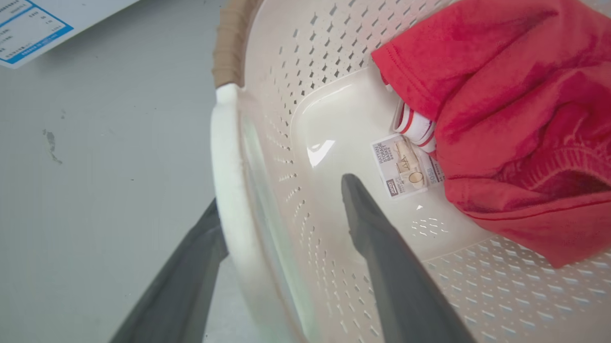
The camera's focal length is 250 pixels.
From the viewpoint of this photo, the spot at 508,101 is 19.4 cm away.
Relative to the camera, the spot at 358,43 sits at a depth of 20.5 cm.
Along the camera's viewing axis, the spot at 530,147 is 19.0 cm out.
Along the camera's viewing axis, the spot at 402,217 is 26.1 cm out.
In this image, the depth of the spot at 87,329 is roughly 26.8 cm.
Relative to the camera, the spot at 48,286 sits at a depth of 26.9 cm.
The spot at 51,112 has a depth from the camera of 26.9 cm.
